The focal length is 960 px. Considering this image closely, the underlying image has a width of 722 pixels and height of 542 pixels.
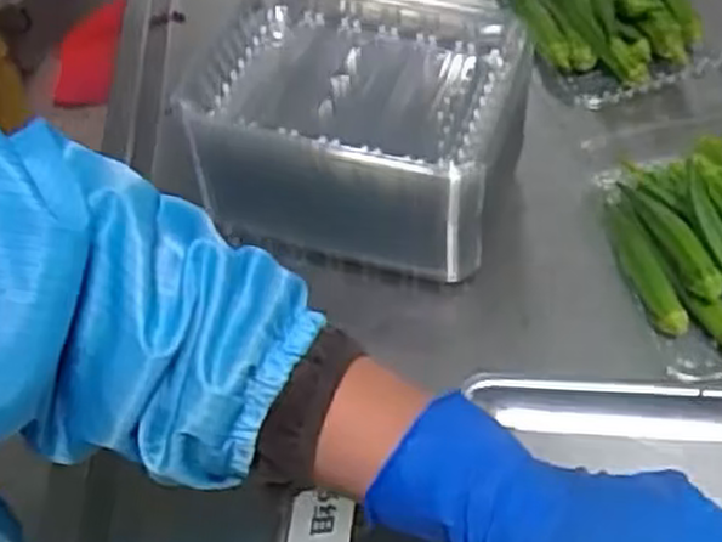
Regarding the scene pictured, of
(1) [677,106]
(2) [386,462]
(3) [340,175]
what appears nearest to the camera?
(2) [386,462]

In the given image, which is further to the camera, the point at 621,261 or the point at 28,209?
the point at 621,261

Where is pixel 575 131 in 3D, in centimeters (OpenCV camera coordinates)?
(16.4, -10.6, 72.1)

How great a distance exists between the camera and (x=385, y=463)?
387 millimetres

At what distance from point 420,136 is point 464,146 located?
0.03 m

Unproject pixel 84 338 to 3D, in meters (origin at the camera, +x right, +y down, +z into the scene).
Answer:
(-0.108, 0.026, 0.385)

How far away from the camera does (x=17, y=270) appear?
0.34 m

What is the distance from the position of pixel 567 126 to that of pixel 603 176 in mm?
62

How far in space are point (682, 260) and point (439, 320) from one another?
6.38 inches

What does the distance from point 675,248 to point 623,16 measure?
219 mm

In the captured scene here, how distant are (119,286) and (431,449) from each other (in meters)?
0.14

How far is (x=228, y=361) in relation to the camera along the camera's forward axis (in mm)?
379

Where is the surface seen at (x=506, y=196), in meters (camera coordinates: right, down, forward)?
(0.108, -0.055, 0.706)

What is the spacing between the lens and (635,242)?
0.64 meters

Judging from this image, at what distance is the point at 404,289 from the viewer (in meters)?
0.65

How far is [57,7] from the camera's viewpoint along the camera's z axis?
1.75m

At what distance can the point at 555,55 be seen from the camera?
0.74 m

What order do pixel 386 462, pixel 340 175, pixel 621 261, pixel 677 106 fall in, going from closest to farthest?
pixel 386 462 < pixel 340 175 < pixel 621 261 < pixel 677 106

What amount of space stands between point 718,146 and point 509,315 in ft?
0.64

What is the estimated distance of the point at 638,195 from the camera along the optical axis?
641mm

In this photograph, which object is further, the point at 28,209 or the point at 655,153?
the point at 655,153

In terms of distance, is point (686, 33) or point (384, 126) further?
point (686, 33)

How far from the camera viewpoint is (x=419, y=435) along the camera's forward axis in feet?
1.27
